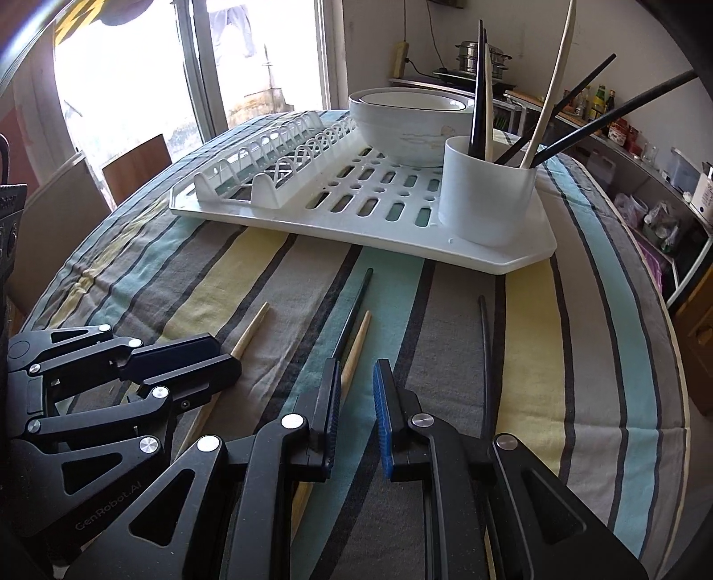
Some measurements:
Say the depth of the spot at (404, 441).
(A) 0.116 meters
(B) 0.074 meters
(B) 0.074 meters

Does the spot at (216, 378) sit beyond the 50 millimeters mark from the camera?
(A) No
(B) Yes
(B) Yes

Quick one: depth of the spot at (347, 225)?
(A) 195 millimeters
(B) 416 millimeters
(A) 195 millimeters

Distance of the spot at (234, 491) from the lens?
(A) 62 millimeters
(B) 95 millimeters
(A) 62 millimeters

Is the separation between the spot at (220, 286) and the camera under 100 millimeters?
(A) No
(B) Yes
(A) No

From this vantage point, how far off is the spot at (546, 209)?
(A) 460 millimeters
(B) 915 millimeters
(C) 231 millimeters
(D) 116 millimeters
(C) 231 millimeters

